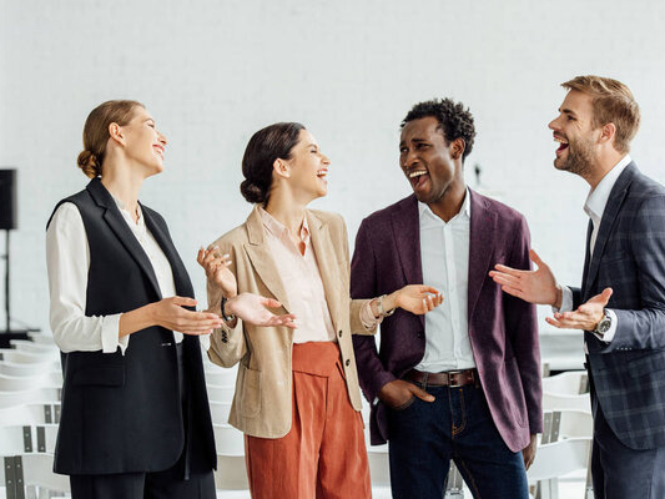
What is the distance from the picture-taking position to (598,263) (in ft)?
6.84

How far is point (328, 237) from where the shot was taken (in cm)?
229

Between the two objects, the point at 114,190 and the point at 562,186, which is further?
the point at 562,186

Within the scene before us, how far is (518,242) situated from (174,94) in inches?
261

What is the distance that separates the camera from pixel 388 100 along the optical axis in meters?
8.59

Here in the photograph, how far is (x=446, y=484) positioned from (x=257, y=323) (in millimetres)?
768

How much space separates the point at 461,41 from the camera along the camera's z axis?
866cm

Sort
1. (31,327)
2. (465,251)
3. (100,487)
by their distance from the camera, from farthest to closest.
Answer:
(31,327)
(465,251)
(100,487)

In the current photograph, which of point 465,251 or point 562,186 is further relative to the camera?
point 562,186

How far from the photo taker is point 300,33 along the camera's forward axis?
336 inches

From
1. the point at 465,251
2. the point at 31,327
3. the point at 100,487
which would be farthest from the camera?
the point at 31,327

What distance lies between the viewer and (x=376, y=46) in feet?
28.1

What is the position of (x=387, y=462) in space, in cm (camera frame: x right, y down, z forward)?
(17, 65, 248)

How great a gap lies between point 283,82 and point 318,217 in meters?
6.44

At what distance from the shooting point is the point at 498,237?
231cm

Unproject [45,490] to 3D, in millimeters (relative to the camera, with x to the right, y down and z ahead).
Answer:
(-1121, 943, 3200)

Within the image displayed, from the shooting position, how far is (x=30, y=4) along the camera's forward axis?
8.44m

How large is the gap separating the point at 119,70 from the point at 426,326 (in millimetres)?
6917

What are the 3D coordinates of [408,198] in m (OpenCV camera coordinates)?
(0.23, -0.15, 2.44)

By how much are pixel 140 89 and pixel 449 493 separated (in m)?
6.87

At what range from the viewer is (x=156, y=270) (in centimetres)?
210

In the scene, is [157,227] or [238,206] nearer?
[157,227]

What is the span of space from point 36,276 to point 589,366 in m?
7.31
